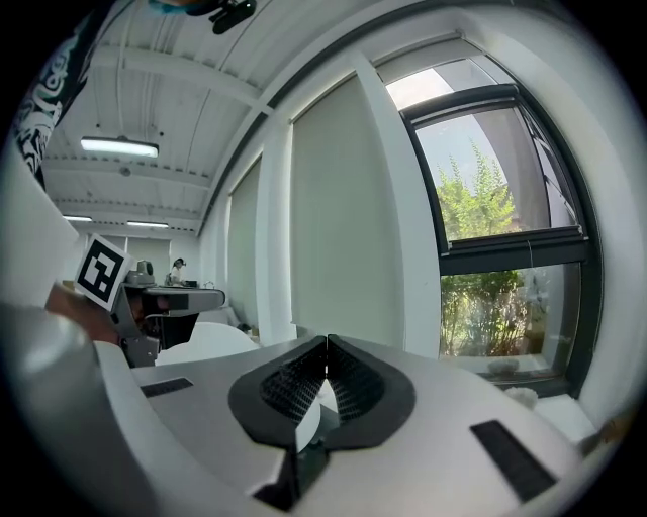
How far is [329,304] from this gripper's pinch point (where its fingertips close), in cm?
80.8

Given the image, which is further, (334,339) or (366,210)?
(366,210)

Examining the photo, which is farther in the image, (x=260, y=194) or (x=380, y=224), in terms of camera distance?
(x=260, y=194)

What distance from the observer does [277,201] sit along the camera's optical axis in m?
1.12

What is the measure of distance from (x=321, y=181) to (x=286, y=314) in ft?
3.21

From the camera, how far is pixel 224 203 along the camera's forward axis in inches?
101.22

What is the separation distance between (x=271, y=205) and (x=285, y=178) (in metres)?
0.30

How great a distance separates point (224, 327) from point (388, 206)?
1.72 meters

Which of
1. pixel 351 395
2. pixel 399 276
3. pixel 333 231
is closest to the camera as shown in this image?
pixel 351 395

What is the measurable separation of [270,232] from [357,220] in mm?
637

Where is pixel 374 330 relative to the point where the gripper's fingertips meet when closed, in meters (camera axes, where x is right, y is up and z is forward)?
(0.249, -0.297, 0.585)

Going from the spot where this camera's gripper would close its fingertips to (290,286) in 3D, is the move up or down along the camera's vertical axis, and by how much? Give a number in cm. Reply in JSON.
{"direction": "down", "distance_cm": 15.0}

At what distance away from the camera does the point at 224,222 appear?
257.5 centimetres

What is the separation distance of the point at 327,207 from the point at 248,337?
4.129 feet

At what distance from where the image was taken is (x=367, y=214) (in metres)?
0.73

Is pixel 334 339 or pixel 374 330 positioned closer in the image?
pixel 334 339

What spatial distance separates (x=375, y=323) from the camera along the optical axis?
0.69 m

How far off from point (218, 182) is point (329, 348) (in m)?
3.53

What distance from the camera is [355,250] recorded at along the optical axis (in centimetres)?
78.0

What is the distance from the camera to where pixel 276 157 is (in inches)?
45.02

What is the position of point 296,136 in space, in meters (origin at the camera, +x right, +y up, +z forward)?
(-0.266, 1.148, 1.191)

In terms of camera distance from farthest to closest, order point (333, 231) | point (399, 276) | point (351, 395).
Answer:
point (333, 231) → point (399, 276) → point (351, 395)

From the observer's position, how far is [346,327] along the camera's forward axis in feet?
2.63

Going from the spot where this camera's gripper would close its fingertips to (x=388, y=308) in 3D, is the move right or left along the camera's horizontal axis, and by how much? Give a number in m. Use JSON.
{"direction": "right", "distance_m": 0.297}

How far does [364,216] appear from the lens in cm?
74.6

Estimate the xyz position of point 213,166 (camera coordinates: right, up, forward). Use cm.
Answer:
(-212.7, 178.8, 226.9)

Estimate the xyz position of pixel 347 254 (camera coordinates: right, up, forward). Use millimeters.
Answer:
(118, 24, 811)
